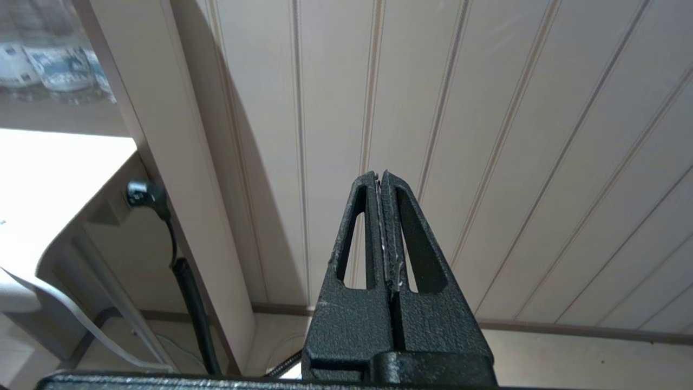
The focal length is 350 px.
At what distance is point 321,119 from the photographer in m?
0.595

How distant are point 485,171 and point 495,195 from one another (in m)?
0.062

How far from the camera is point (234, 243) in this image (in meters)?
0.786

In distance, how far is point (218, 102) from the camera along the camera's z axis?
59.2 centimetres

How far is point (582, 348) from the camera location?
985 mm

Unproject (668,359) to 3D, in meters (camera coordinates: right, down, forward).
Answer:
(0.899, 0.462, 0.973)

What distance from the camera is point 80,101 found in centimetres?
50.3

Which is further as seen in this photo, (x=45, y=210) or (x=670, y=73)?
(x=670, y=73)

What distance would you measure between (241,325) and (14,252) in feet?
2.036

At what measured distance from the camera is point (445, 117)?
22.32 inches

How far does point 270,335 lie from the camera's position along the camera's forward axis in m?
1.004

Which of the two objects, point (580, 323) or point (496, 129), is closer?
point (496, 129)

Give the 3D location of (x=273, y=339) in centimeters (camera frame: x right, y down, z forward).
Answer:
(-21.6, 41.3, 99.8)

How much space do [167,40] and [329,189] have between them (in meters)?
0.367

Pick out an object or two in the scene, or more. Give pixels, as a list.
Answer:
- black cable [189,286]

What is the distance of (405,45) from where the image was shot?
50.3cm

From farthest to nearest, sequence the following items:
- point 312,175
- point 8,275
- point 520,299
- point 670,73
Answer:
point 520,299 > point 312,175 > point 670,73 > point 8,275

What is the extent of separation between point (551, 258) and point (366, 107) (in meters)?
0.529
